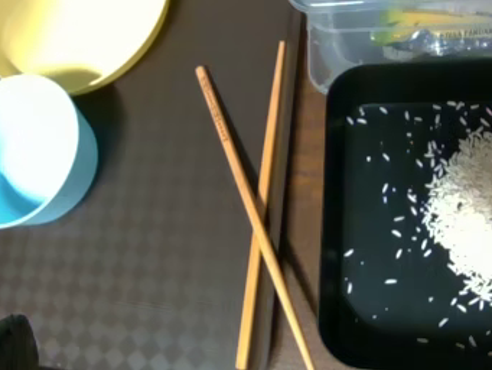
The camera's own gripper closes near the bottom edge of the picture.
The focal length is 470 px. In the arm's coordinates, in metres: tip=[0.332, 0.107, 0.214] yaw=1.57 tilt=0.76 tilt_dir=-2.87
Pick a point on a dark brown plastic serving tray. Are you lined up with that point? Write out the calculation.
Dark brown plastic serving tray: pixel (384, 334)
Spot straight below the gripper: (345, 340)
Offset right in the image ≈ 0.024 m
Offset up in the image ≈ 0.004 m
Image right, in the arm's axes = (cos(yaw), sin(yaw)) = (cos(1.57), sin(1.57)) = (0.001, 1.000)
Image up, in the arm's axes = (-sin(yaw), cos(yaw)) = (-1.000, 0.001)
Move = offset right × image right + offset up × image up = 0.024 × (0.001, 1.000) + 0.004 × (-1.000, 0.001) = (-0.004, 0.024) m
Goal = tip + move = (0.332, 0.107) + (-0.004, 0.024) = (0.328, 0.131) m
Length of the move = √((-0.004)² + 0.024²) = 0.024 m
Lined up (within 0.02 m)? 0.024 ≥ 0.02, so no
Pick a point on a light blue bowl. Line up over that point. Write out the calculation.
Light blue bowl: pixel (19, 166)
Spot straight below the gripper: (345, 340)
Offset right in the image ≈ -0.263 m
Offset up in the image ≈ 0.136 m
Image right, in the arm's axes = (cos(yaw), sin(yaw)) = (cos(1.57), sin(1.57)) = (0.001, 1.000)
Image up, in the arm's axes = (-sin(yaw), cos(yaw)) = (-1.000, 0.001)
Move = offset right × image right + offset up × image up = -0.263 × (0.001, 1.000) + 0.136 × (-1.000, 0.001) = (-0.136, -0.263) m
Goal = tip + move = (0.332, 0.107) + (-0.136, -0.263) = (0.196, -0.156) m
Length of the move = √((-0.136)² + (-0.263)²) = 0.296 m
Lined up before moving (within 0.02 m)? 0.296 ≥ 0.02, so no
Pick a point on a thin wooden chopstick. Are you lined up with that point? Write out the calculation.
Thin wooden chopstick: pixel (240, 177)
Spot straight below the gripper: (345, 340)
Offset right in the image ≈ -0.068 m
Offset up in the image ≈ 0.111 m
Image right, in the arm's axes = (cos(yaw), sin(yaw)) = (cos(1.57), sin(1.57)) = (0.001, 1.000)
Image up, in the arm's axes = (-sin(yaw), cos(yaw)) = (-1.000, 0.001)
Move = offset right × image right + offset up × image up = -0.068 × (0.001, 1.000) + 0.111 × (-1.000, 0.001) = (-0.111, -0.068) m
Goal = tip + move = (0.332, 0.107) + (-0.111, -0.068) = (0.221, 0.039) m
Length of the move = √((-0.111)² + (-0.068)²) = 0.130 m
Lined up (within 0.02 m)? 0.130 ≥ 0.02, so no
